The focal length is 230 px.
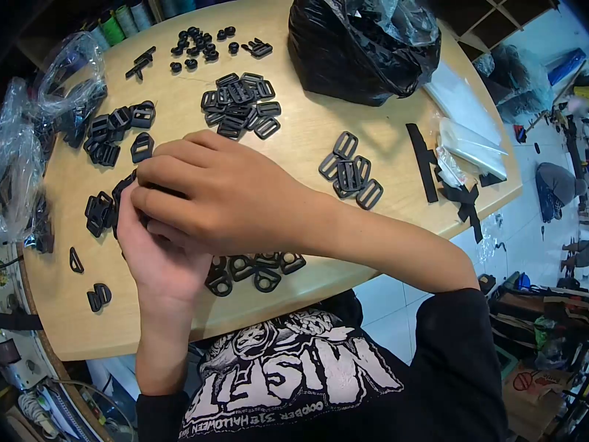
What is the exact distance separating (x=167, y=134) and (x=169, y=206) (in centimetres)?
20.4

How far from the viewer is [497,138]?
352 millimetres

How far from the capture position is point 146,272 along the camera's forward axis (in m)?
0.148

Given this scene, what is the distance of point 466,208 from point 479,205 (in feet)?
0.162

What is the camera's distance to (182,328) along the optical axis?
0.180 metres

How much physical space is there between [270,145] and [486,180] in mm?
434

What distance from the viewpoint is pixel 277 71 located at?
296mm

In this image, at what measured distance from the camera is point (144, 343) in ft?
0.597

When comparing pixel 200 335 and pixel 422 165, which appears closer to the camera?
pixel 200 335

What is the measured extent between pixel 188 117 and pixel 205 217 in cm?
22.3

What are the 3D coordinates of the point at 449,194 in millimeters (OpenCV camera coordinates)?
(264, -50, 322)

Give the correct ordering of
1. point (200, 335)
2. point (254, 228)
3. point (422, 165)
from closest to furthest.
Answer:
point (254, 228)
point (200, 335)
point (422, 165)

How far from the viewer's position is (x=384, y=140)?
0.311m

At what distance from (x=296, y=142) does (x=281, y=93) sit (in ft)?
0.276

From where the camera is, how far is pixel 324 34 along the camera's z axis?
21.8cm

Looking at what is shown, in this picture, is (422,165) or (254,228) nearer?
(254,228)

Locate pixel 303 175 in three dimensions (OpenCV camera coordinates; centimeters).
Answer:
(1.1, -5.8, 28.6)

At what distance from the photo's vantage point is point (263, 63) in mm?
291

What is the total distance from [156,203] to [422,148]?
0.374 m

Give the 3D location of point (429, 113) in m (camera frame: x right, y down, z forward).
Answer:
(0.246, -0.200, 0.329)

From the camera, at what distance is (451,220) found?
1.064 feet

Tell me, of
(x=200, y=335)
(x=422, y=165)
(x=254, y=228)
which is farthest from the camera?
(x=422, y=165)
